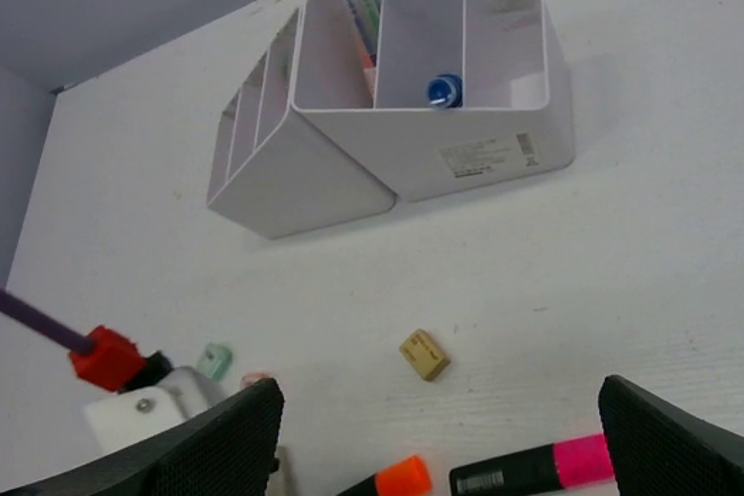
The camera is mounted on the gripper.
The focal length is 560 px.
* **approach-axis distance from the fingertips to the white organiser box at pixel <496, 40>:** 318 mm
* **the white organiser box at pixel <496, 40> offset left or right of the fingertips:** right: 37 mm
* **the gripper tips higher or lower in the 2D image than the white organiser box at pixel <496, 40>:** lower
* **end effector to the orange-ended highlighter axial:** 68 mm
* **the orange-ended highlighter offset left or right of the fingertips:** left: 26 mm
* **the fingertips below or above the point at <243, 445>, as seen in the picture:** above
